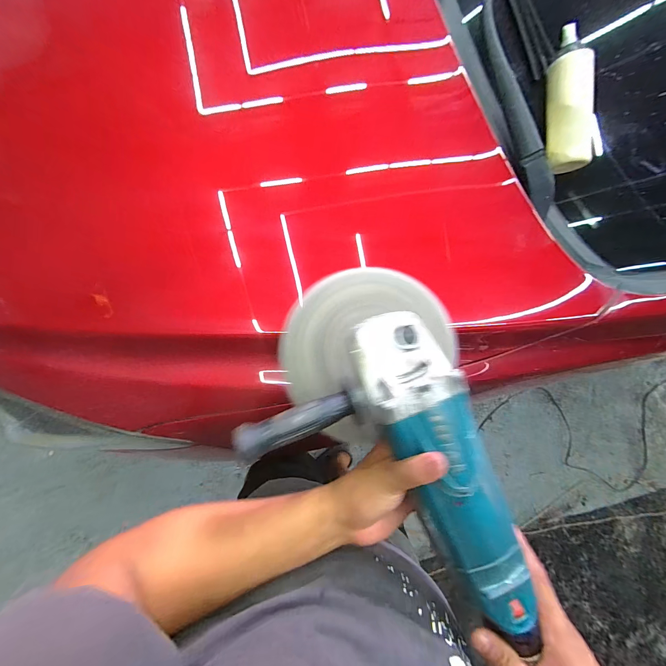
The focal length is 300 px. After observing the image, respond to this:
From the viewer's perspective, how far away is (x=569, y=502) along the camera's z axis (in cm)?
141.5

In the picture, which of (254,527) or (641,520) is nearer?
(254,527)

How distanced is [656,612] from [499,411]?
1.243m

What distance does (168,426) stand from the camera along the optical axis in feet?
1.589

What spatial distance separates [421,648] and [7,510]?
1.640m

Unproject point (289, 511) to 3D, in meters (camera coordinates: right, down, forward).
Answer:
(-0.044, 0.179, 0.298)

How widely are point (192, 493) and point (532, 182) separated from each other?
1.443 metres

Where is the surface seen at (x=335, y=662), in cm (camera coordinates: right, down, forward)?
(0.2, 23.8, 21.4)

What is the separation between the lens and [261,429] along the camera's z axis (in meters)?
0.279

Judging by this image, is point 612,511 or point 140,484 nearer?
point 140,484

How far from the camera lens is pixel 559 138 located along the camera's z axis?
0.459 metres

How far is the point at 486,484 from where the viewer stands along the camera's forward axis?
27.9 cm

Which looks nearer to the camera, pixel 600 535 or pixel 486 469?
pixel 486 469

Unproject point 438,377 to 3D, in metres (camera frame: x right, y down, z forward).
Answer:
(0.097, 0.041, 0.272)

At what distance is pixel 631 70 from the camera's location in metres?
0.454

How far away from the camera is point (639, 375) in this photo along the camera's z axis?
158.5 centimetres

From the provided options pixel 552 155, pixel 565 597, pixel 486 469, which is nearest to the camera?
pixel 486 469

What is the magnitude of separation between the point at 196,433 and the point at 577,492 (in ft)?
5.886

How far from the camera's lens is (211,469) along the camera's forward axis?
1227mm

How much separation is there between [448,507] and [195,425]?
408 millimetres

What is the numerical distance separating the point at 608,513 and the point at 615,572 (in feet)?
0.854

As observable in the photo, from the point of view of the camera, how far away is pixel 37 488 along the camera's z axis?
3.704ft

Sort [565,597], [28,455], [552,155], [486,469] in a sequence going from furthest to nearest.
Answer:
[565,597] → [28,455] → [552,155] → [486,469]
